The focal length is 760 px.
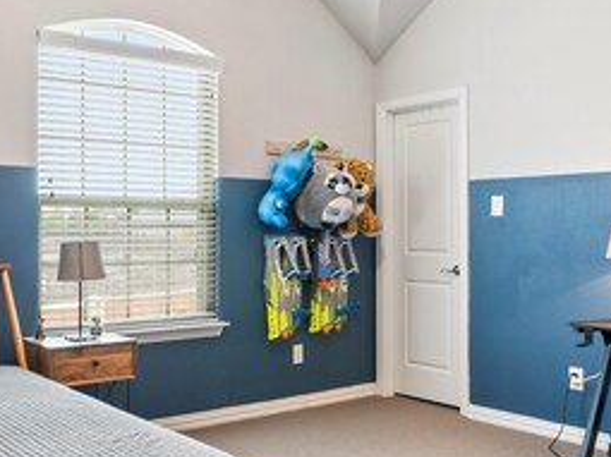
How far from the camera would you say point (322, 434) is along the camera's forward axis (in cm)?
428

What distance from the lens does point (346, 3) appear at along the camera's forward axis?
495 cm

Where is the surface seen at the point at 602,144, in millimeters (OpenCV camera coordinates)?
(1546, -444, 4266)

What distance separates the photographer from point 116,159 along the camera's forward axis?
406 centimetres

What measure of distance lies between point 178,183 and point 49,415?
220 cm

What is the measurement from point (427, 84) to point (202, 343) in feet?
7.27

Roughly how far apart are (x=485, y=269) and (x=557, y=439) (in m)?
1.04

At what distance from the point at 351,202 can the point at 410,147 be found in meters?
0.88

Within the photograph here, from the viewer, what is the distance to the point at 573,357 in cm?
437

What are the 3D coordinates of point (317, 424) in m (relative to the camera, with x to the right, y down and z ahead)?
(0.05, 1.15, 4.49)

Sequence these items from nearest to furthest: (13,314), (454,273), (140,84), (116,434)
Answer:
(116,434)
(13,314)
(140,84)
(454,273)

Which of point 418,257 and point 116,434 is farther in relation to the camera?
point 418,257

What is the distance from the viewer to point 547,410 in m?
4.48

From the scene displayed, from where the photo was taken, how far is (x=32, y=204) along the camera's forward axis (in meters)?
3.69

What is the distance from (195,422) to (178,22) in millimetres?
2296

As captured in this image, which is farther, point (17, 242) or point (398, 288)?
point (398, 288)

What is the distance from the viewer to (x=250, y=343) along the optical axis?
15.1 ft

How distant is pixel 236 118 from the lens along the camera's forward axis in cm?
454

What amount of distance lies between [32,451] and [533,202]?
339 centimetres

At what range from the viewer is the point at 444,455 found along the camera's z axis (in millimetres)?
4003

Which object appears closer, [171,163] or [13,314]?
[13,314]

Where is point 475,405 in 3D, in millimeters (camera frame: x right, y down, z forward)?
(1018, 1090, 4832)

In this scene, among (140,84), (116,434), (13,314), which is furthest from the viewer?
(140,84)
